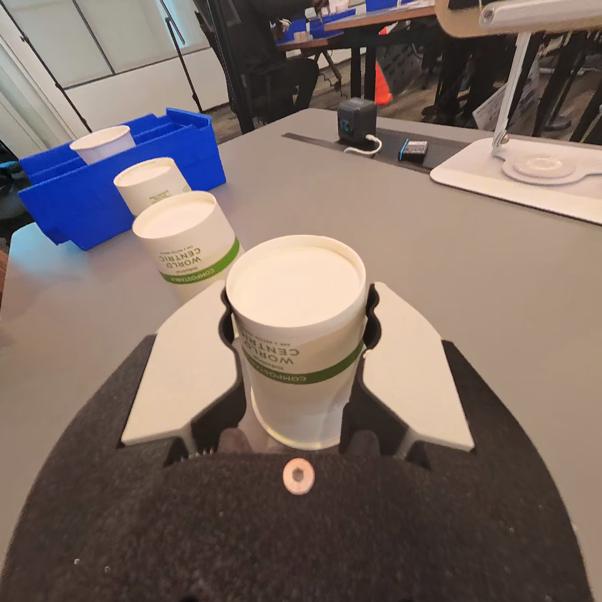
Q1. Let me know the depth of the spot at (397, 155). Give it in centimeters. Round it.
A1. The depth is 44 centimeters.

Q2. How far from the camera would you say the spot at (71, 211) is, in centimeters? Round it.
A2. 36 centimeters or so.

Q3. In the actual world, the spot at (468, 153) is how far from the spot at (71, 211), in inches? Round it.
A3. About 23 inches, straight-line.

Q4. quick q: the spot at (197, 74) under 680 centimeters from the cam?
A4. yes

